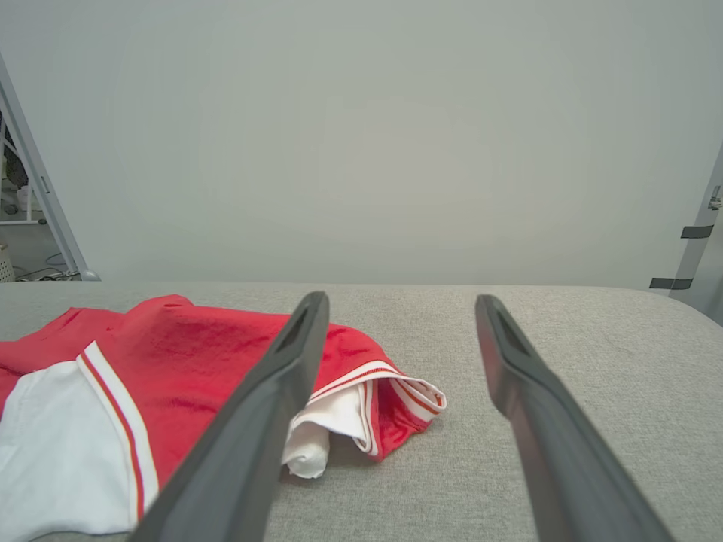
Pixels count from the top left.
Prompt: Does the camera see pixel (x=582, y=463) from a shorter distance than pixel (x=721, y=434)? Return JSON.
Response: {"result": true}

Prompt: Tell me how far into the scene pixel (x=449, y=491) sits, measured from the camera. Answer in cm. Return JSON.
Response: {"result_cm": 21.8}

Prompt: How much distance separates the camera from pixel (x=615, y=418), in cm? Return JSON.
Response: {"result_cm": 25.8}

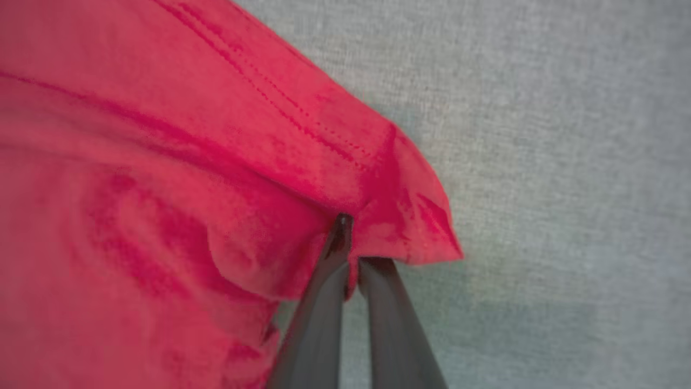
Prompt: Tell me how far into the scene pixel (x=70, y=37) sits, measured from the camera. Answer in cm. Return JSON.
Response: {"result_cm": 9.0}

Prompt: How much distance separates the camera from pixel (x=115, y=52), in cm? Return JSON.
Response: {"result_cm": 9.0}

